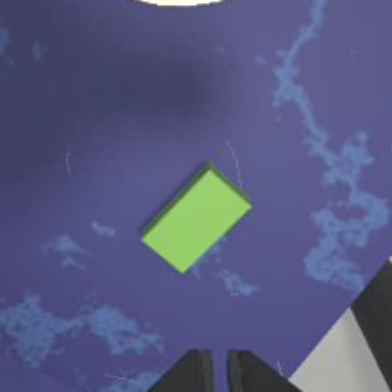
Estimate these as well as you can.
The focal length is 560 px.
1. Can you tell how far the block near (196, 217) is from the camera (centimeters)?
36.4 cm.
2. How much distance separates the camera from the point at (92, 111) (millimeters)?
360 mm.
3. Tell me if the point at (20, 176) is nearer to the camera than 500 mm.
Yes.
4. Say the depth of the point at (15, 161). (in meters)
0.371 m.
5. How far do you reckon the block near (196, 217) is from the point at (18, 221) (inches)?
4.9 in.
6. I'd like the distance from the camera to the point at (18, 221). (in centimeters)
38.6 cm.
